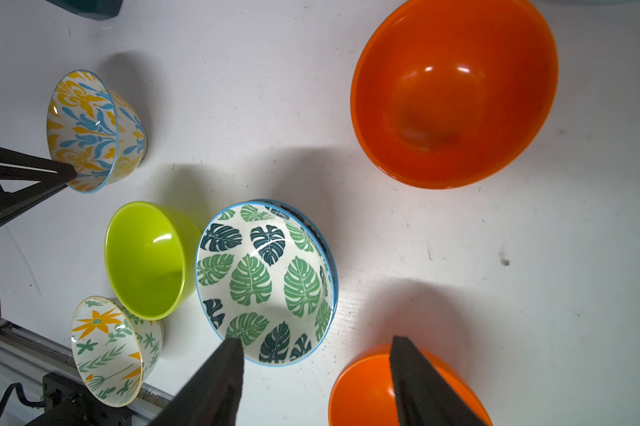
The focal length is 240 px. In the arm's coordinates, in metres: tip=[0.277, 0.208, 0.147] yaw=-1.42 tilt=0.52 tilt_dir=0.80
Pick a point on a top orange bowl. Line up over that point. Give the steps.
Top orange bowl: at (455, 84)
Going straight down, the gripper lands at: (364, 263)
Offset right in the image ≈ 0.066 m
Offset up in the image ≈ 0.138 m
Image right, in the arm's axes = (cos(yaw), sin(yaw)) = (cos(-1.42), sin(-1.42)) = (0.150, -0.989)
Image up, in the arm's axes = (-sin(yaw), cos(yaw)) = (0.989, 0.150)
Move = offset right × image right + offset up × image up = 0.066 × (0.150, -0.989) + 0.138 × (0.989, 0.150) = (0.146, -0.045) m
New position = tip + move = (0.277, 0.208) + (0.146, -0.045) = (0.423, 0.163) m
Length of the move = √(0.146² + (-0.045)²) = 0.153 m
Lined up already (within 0.02 m)? 0.153 ≥ 0.02, so no
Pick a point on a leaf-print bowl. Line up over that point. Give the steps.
Leaf-print bowl: at (266, 271)
Going straight down, the gripper lands at: (364, 263)
Offset right in the image ≈ -0.089 m
Offset up in the image ≈ -0.009 m
Image right, in the arm's axes = (cos(yaw), sin(yaw)) = (cos(-1.42), sin(-1.42)) = (0.150, -0.989)
Image up, in the arm's axes = (-sin(yaw), cos(yaw)) = (0.989, 0.150)
Move = offset right × image right + offset up × image up = -0.089 × (0.150, -0.989) + (-0.009) × (0.989, 0.150) = (-0.022, 0.087) m
New position = tip + move = (0.277, 0.208) + (-0.022, 0.087) = (0.255, 0.295) m
Length of the move = √((-0.022)² + 0.087²) = 0.090 m
Lined up already (within 0.02 m)? 0.090 ≥ 0.02, so no
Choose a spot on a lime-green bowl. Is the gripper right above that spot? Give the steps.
Lime-green bowl: at (153, 236)
Going straight down, the gripper lands at: (364, 263)
Offset right in the image ≈ -0.232 m
Offset up in the image ≈ 0.015 m
Image right, in the arm's axes = (cos(yaw), sin(yaw)) = (cos(-1.42), sin(-1.42)) = (0.150, -0.989)
Image up, in the arm's axes = (-sin(yaw), cos(yaw)) = (0.989, 0.150)
Move = offset right × image right + offset up × image up = -0.232 × (0.150, -0.989) + 0.015 × (0.989, 0.150) = (-0.020, 0.232) m
New position = tip + move = (0.277, 0.208) + (-0.020, 0.232) = (0.257, 0.440) m
Length of the move = √((-0.020)² + 0.232²) = 0.233 m
Lined up (within 0.02 m)? 0.233 ≥ 0.02, so no
